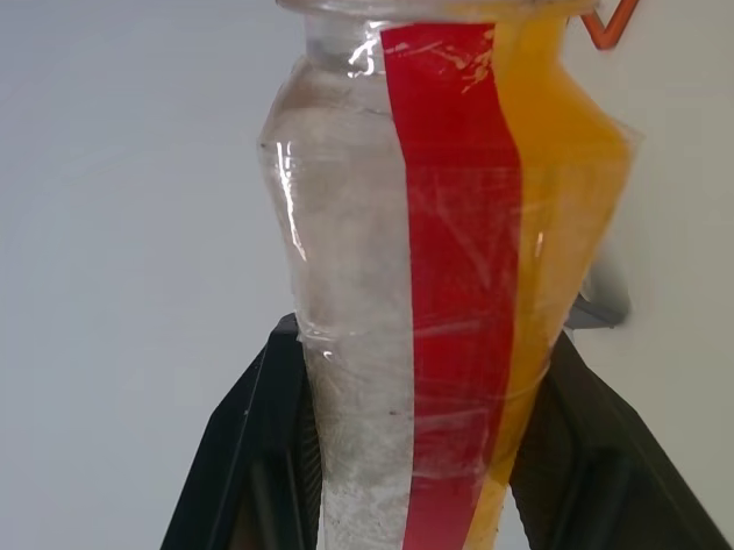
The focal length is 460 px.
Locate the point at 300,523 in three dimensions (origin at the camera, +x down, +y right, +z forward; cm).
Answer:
(3.7, -1.0, 6.9)

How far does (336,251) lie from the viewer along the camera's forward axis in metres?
0.061

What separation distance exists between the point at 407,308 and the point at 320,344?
0.048ft

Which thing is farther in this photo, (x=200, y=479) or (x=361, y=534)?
(x=361, y=534)

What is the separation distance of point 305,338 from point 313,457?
0.067 feet

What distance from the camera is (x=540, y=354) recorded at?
0.063 meters

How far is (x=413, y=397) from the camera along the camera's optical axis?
0.215 ft

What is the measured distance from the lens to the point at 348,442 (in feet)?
0.236

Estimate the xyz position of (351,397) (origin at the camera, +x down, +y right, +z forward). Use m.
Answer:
(0.018, -0.002, 0.068)

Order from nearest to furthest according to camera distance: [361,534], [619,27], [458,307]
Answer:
[458,307] → [361,534] → [619,27]

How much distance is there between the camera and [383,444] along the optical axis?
7.0 cm

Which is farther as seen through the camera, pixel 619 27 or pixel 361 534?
pixel 619 27

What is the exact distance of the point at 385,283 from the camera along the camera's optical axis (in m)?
0.061

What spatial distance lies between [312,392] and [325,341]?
0.011 metres

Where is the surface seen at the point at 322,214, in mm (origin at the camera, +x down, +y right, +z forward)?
(-8, -6, 60)

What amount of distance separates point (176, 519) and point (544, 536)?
5.2 centimetres

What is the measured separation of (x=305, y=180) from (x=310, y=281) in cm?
1.4

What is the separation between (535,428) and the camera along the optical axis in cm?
6.7

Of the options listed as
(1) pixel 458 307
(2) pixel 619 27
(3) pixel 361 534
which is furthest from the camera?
(2) pixel 619 27

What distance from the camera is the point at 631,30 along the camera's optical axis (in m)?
0.401

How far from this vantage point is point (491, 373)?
0.205ft

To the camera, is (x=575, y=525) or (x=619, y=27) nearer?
(x=575, y=525)
